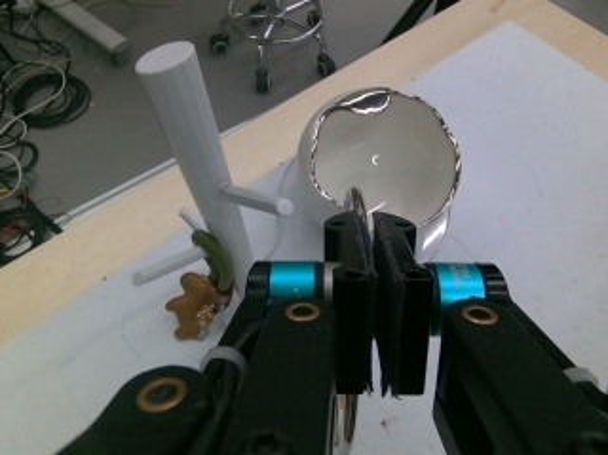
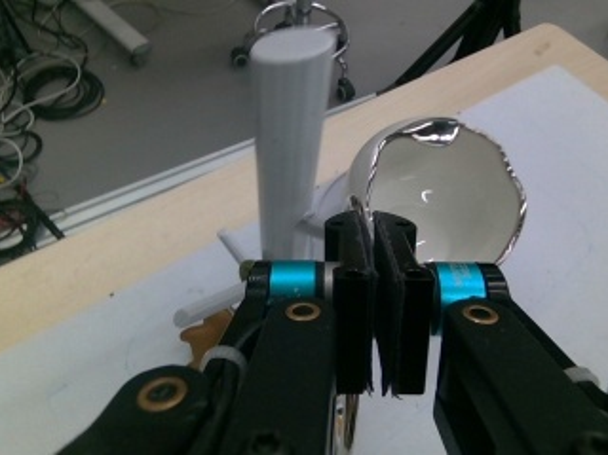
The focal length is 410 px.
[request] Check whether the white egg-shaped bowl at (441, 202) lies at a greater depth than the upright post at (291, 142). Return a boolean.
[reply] true
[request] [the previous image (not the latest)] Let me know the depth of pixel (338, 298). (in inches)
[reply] Approximately 3.2 in.
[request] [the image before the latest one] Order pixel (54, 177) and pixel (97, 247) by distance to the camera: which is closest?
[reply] Pixel (97, 247) is closest.
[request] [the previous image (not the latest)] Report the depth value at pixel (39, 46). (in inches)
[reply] 56.8 in, roughly.
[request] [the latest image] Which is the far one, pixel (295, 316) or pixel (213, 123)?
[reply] It's pixel (213, 123).
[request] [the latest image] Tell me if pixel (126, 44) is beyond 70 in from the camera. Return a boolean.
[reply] false
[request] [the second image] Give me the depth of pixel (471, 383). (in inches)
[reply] Approximately 2.4 in.
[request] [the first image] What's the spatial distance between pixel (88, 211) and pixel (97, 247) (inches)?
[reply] My estimate is 33.6 in.
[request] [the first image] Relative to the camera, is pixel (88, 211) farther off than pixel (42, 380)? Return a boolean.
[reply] true
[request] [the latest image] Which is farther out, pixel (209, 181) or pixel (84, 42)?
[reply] It would be pixel (84, 42).
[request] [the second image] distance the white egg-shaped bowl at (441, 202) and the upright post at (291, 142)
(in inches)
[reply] They're about 10.1 in apart.
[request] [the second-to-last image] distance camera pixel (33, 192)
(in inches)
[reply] It's 46.8 in away.
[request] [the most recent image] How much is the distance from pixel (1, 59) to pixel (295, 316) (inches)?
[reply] It's about 63.6 in.
